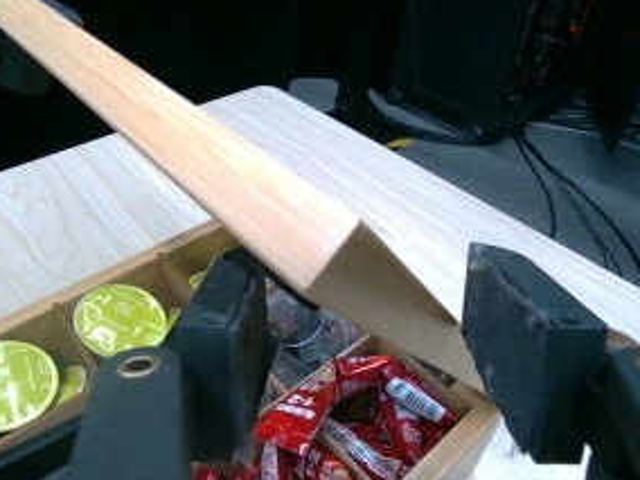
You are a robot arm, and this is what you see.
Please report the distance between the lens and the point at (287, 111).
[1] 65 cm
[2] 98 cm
1
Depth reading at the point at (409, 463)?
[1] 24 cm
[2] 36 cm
1
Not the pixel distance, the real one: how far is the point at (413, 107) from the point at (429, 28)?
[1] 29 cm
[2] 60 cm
1
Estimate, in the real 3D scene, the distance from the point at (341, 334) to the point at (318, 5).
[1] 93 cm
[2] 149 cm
2
